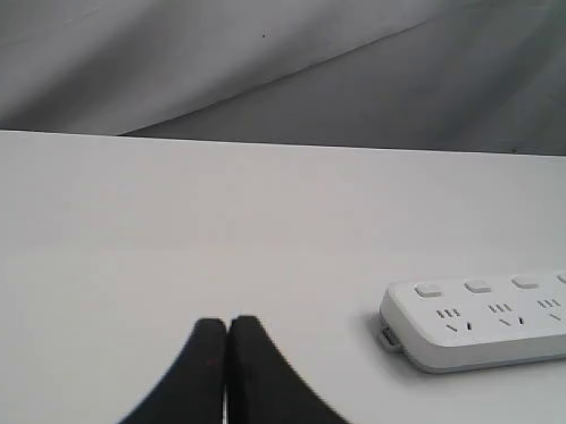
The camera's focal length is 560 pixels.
- need to line the fingers up with the switch at (477, 287), which way, left or right? Use a full sentence.
- Compared with the jaws, the switch at (477, 287) is off to the right.
- What lateral offset do the fingertips have to make up to be aligned with the power strip at (457, 324) in metres? A rough figure will do. Use a full sentence.
- Seen from the wrist camera, the power strip at (457, 324) is offset from the fingertips by 0.16 m right.
- how far do I still have to push forward to be even with the power strip at (457, 324)
Answer in metres. A rough figure will do. Use a full sentence.
- Only counting the approach direction, the power strip at (457, 324) is forward of the fingertip plane by 0.24 m.
